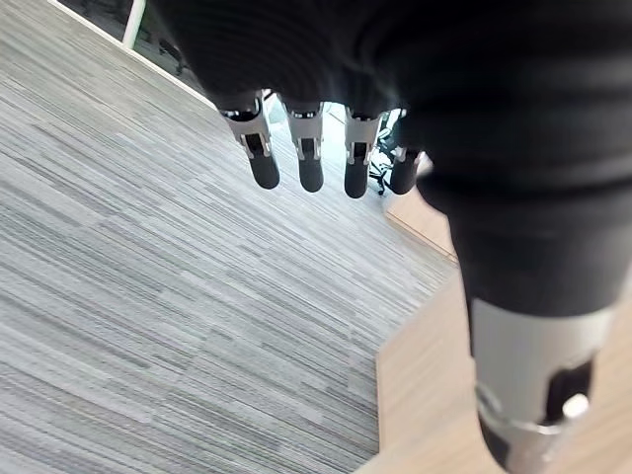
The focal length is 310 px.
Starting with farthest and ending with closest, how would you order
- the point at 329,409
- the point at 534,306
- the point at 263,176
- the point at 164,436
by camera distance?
the point at 329,409, the point at 164,436, the point at 263,176, the point at 534,306

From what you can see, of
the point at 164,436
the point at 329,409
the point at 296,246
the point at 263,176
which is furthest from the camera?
the point at 296,246

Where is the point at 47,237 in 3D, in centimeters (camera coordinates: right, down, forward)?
(-60.1, -3.8, 67.7)

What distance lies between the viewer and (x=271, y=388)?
719 mm

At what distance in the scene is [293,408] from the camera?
0.715m

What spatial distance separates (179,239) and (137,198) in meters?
0.189

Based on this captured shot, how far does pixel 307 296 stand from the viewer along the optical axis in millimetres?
1046

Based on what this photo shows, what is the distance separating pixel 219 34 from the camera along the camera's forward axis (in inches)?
2.66

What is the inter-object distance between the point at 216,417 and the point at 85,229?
54.4cm

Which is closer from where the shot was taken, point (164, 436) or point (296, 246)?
point (164, 436)

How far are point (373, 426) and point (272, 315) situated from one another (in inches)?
15.59

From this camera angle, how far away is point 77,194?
0.820 m

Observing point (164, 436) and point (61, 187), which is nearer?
point (164, 436)

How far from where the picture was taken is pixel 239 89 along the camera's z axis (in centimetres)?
8.1

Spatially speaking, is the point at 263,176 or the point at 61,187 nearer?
the point at 263,176

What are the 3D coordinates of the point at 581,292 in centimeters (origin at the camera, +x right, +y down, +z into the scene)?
(4.7, 0.7, 5.7)

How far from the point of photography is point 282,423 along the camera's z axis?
67.7 cm

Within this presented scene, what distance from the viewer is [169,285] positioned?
0.764 metres

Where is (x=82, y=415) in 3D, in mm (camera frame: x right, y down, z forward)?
(-386, 258, 497)

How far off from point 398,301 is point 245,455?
36.94 inches

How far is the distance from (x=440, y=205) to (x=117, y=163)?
1221 millimetres

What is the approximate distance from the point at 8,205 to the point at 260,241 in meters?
0.656

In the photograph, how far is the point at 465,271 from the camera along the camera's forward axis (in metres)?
0.068
